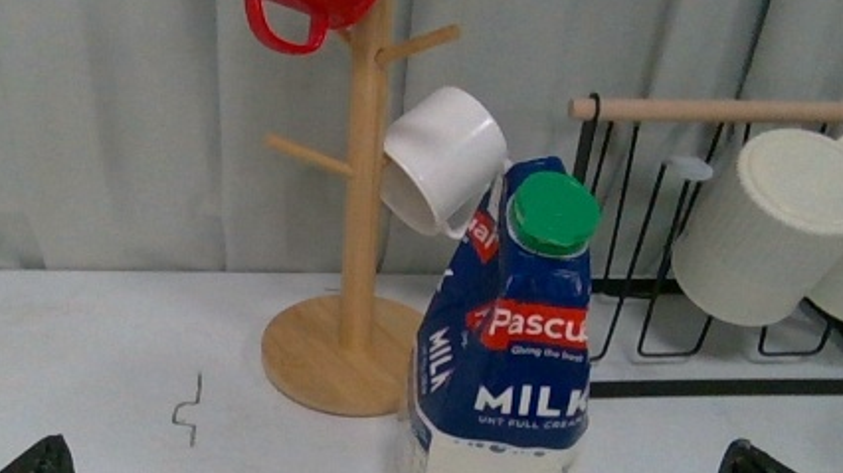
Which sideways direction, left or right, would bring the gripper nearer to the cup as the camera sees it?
right
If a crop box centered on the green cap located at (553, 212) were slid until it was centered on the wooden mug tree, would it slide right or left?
left
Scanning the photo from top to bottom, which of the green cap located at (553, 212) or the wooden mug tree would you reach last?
the wooden mug tree
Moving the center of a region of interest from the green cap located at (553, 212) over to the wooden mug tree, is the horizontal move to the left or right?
left
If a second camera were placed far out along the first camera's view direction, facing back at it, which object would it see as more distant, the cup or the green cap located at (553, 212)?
the green cap
